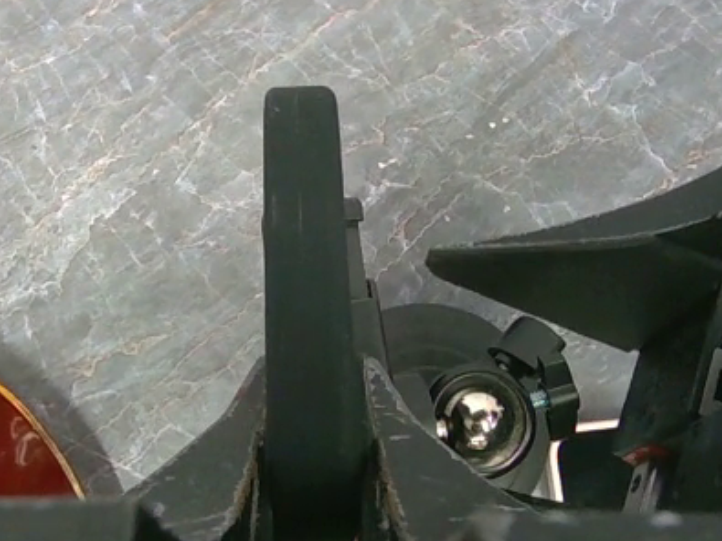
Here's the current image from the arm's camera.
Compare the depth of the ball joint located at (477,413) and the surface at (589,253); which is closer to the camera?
ball joint located at (477,413)
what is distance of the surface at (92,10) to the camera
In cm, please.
38.2
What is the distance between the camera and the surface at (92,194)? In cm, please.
36.0
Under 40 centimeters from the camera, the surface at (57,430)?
yes
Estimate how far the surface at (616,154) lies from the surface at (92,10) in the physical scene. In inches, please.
11.3
